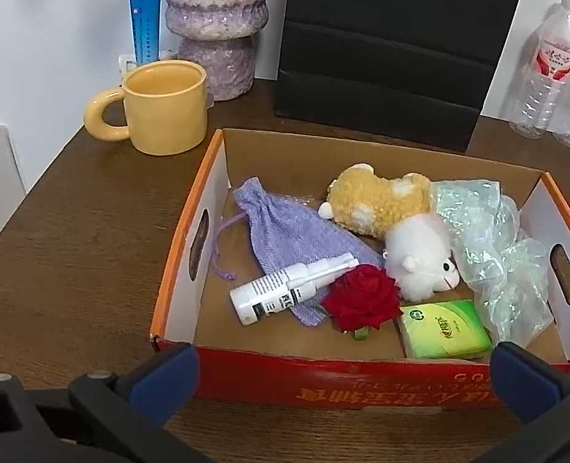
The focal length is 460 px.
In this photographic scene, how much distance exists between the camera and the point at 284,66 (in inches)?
20.97

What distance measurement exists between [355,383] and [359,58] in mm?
381

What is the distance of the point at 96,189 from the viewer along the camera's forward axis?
0.46 metres

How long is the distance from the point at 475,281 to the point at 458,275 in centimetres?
1.8

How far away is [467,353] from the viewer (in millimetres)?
319

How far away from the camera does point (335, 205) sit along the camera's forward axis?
39.7cm

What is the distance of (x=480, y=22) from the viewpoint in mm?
438

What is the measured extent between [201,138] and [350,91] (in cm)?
18.6

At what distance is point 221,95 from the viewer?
0.59 metres

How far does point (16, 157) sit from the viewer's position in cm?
87.2

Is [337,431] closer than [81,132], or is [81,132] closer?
[337,431]

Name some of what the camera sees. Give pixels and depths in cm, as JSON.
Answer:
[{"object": "cardboard box", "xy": [349, 383], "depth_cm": 26.9}]

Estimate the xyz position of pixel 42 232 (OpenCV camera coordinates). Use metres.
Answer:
(-0.239, 0.001, 0.407)

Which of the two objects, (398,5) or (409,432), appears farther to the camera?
(398,5)

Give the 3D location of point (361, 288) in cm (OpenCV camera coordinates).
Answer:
(5.6, 4.2, 33.5)

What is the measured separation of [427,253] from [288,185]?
15.9 cm

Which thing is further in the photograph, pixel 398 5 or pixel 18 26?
pixel 18 26

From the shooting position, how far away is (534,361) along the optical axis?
0.11 metres
